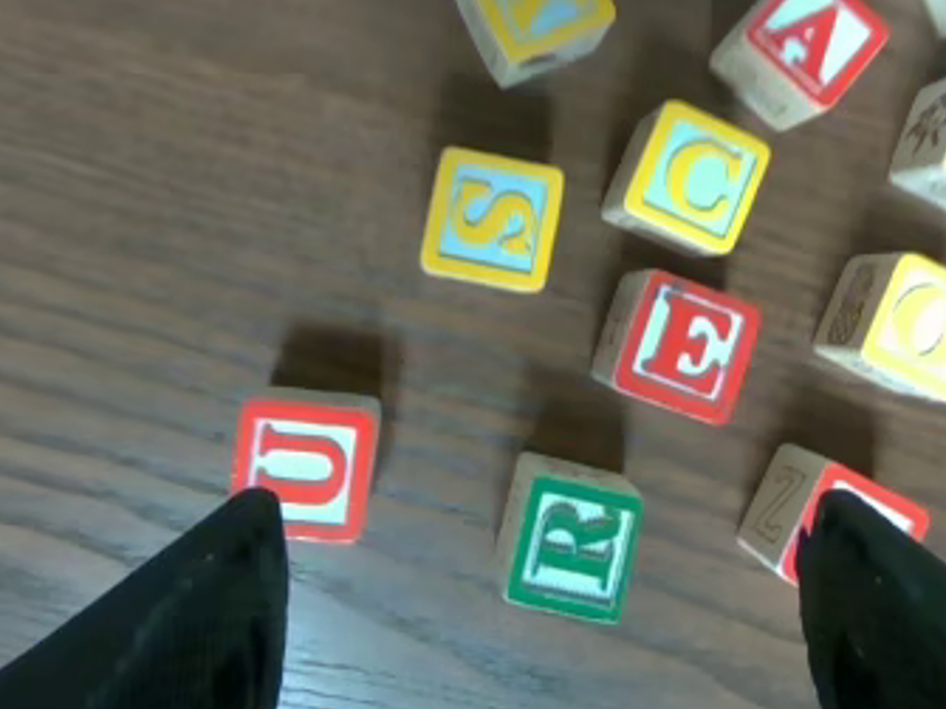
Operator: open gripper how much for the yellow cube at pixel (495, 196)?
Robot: About 0.030 m
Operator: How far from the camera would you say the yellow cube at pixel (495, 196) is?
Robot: About 0.217 m
